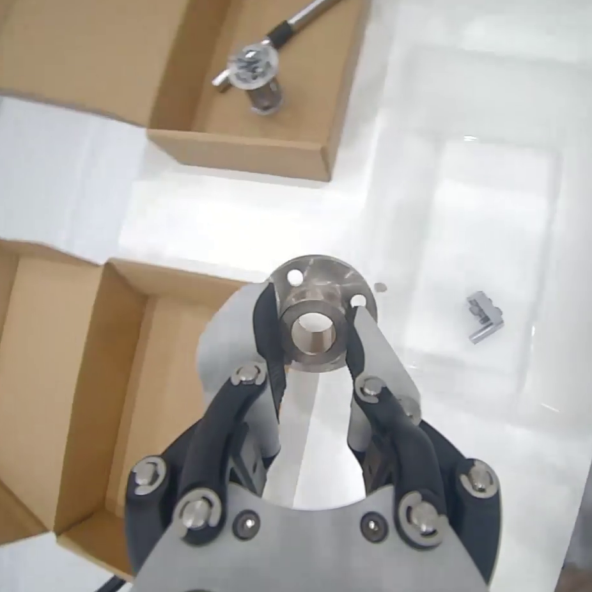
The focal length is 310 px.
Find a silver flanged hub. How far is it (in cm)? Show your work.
Pixel: (316, 289)
Edges: (316, 255), (337, 368)
Size in the image = √((337 − 316)² + (368 − 255)²) = 115 px
True size ≈ 5.3 cm
Depth = focal length × true size ÷ size in the image = 310 × 5.3 ÷ 115 = 14.3 cm
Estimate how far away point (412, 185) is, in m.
0.34
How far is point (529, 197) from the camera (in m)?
0.32
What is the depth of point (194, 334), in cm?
37.9
